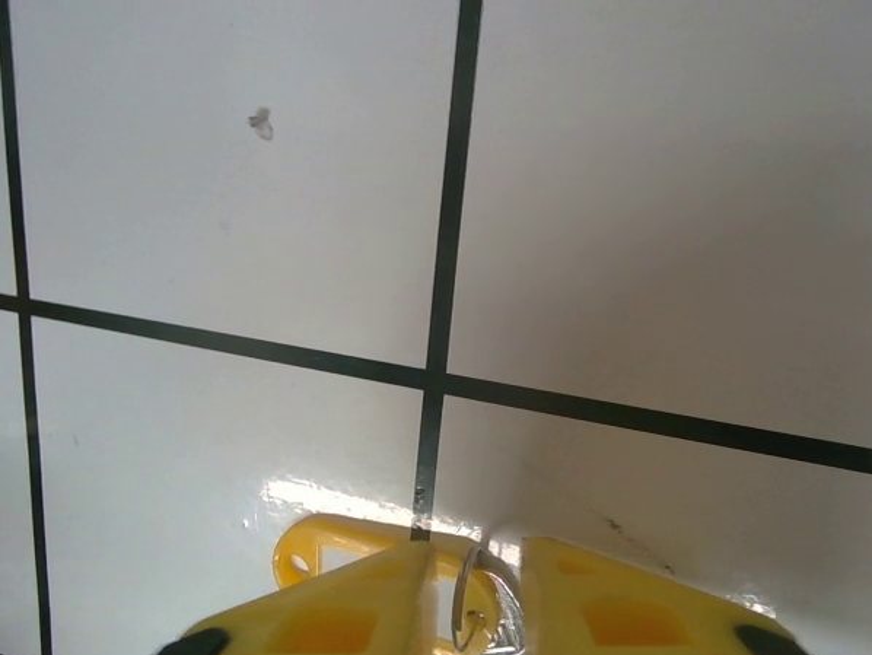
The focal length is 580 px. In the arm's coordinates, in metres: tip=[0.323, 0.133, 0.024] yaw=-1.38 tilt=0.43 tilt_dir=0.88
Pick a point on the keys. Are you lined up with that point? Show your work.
Keys: pixel (490, 649)
Spot straight below the gripper: (500, 531)
Gap right in the image ≈ -0.003 m
Gap up in the image ≈ -0.024 m
Image right, in the arm's axes = (cos(yaw), sin(yaw)) = (cos(-1.38), sin(-1.38)) = (0.190, -0.982)
Image up, in the arm's axes = (-sin(yaw), cos(yaw)) = (0.982, 0.190)
Move = gap right * image right + gap up * image up = -0.003 * (0.190, -0.982) + (-0.024) * (0.982, 0.190) = (-0.024, -0.002) m
Target = tip + move = (0.323, 0.133) + (-0.024, -0.002) = (0.299, 0.131) m
Distance to move = sqrt((-0.024)^2 + (-0.002)^2) = 0.024 m
Lined up (within 0.02 m)? 0.024 >= 0.02, so no
